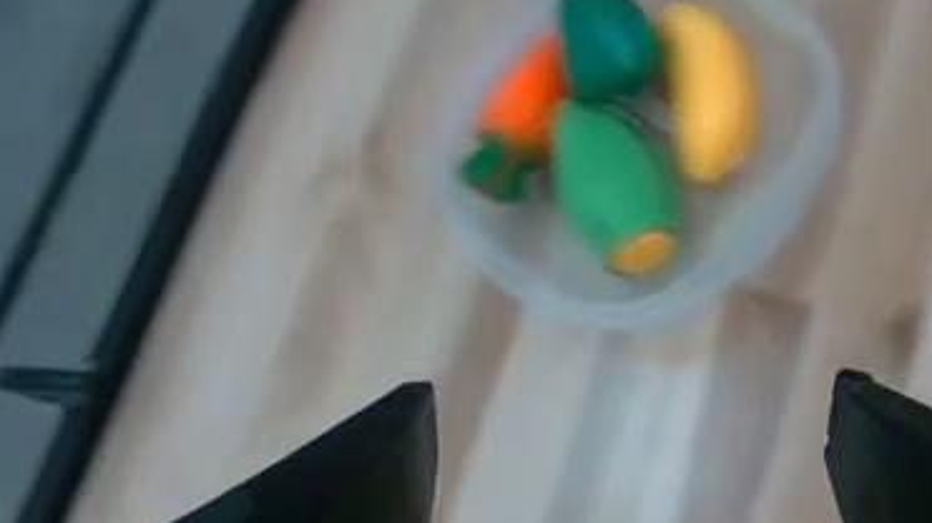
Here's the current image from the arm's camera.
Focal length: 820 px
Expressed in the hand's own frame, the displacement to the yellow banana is 59 mm to the right, 19 mm up and 282 mm forward.
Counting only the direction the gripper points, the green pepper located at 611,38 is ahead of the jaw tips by 283 mm.
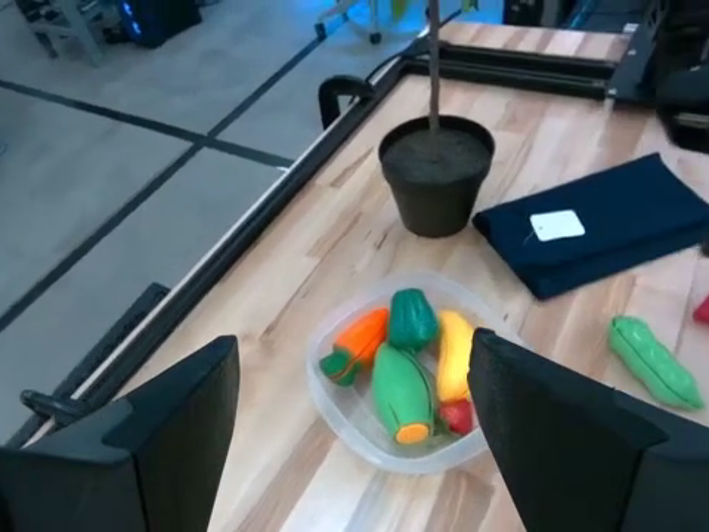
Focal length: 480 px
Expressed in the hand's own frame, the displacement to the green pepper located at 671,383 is 283 mm to the right, 160 mm down and 232 mm forward.
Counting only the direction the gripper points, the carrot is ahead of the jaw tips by 298 mm.
